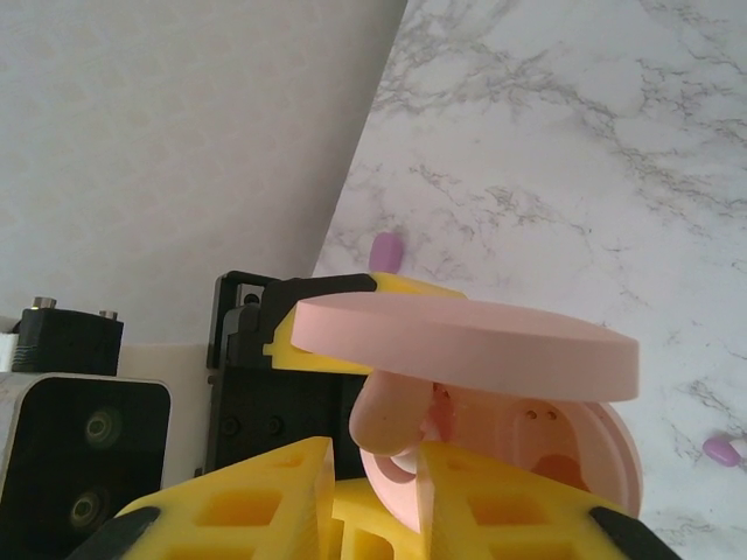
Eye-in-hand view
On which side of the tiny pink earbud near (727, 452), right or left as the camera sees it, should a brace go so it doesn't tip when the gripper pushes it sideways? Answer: right
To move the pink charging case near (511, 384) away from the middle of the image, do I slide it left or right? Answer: right
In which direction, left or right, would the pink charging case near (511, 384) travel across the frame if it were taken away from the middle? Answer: right
